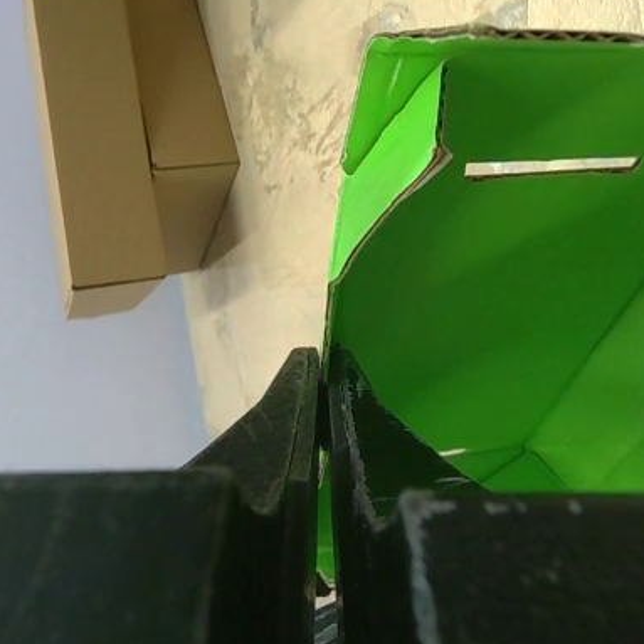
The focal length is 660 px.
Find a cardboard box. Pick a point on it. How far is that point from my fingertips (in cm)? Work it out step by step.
Where the fingertips would meet: pixel (324, 364), depth ≈ 14.9 cm
Cardboard box: pixel (137, 131), depth ≈ 44.7 cm
Forward = object depth - fingertip depth = 44.7 - 14.9 = 29.8 cm
Right of the fingertips ≈ -13.0 cm
Down from the fingertips ≈ -12.1 cm
Straight-line distance = √(forward² + right² + down²) = √(29.8² + (-13.0)² + (-12.1)²) = 34.7 cm
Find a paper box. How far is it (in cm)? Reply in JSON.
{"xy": [592, 286], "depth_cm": 15.9}
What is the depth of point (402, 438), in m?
0.092
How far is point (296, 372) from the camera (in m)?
0.125
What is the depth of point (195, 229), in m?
0.541
